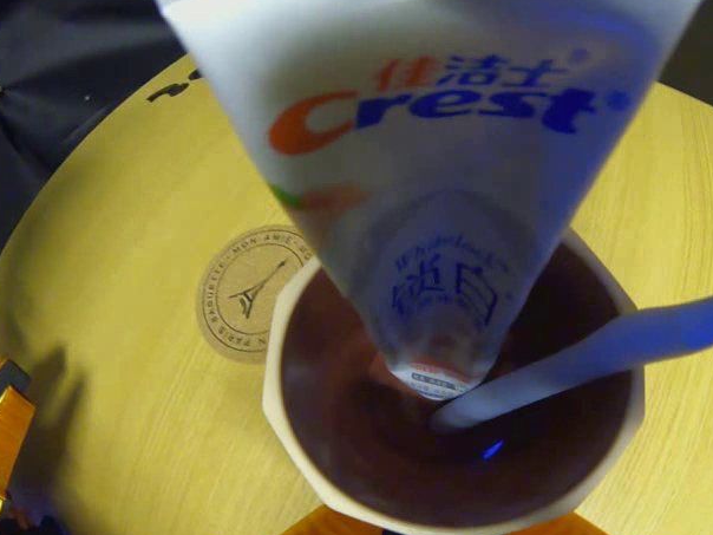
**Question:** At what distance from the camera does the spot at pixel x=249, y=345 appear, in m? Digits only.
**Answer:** 0.208

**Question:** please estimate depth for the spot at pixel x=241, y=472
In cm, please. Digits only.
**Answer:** 17.4

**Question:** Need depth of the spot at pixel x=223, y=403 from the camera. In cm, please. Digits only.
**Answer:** 19.6

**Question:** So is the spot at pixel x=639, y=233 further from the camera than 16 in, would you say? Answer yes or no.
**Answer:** no

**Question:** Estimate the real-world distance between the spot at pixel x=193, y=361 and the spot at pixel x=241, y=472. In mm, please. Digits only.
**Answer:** 80

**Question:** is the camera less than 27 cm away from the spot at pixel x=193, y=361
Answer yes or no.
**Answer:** yes

